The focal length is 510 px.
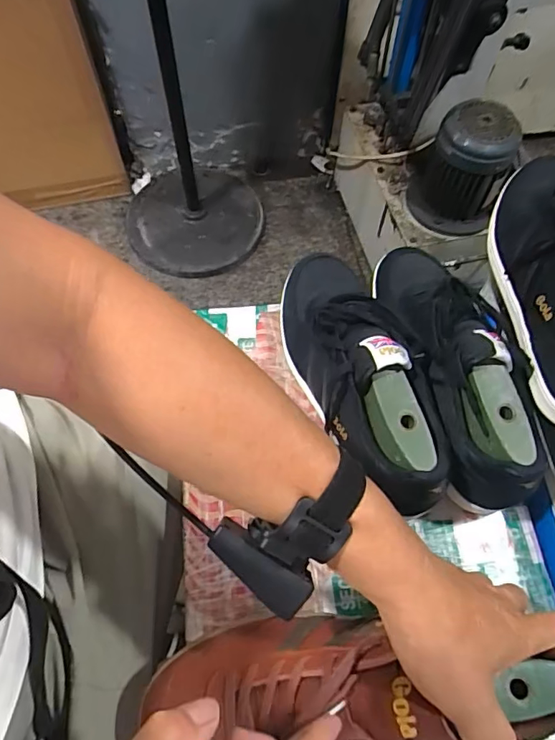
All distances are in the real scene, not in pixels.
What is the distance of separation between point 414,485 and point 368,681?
0.450 ft

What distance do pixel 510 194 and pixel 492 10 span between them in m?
0.60

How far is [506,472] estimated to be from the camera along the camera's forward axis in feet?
1.28

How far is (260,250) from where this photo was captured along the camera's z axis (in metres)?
1.46

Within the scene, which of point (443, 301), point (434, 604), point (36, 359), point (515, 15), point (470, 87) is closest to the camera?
point (36, 359)

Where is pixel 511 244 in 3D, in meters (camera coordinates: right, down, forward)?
(0.219, -0.117, 0.474)

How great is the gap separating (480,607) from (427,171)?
3.583ft

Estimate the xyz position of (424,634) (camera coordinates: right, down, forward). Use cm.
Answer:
(8.3, 14.9, 28.6)

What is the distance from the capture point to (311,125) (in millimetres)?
1504

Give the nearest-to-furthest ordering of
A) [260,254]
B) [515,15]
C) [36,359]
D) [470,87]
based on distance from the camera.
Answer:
[36,359], [515,15], [470,87], [260,254]

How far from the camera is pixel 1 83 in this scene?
1.27 m

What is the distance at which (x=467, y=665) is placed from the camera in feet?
0.93

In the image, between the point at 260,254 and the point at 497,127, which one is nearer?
the point at 497,127

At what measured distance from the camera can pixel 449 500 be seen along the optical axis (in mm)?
470

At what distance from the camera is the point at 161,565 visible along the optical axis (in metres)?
0.47

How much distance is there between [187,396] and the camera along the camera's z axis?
0.847ft

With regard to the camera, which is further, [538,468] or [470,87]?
[470,87]

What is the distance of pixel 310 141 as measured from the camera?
5.057 feet

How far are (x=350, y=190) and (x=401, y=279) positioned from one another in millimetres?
1096

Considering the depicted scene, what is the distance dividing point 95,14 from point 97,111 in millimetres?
244

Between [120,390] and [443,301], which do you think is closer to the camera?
[120,390]

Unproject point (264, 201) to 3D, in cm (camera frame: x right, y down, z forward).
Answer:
(-4.0, -50.9, 153.0)

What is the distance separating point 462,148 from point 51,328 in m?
1.00
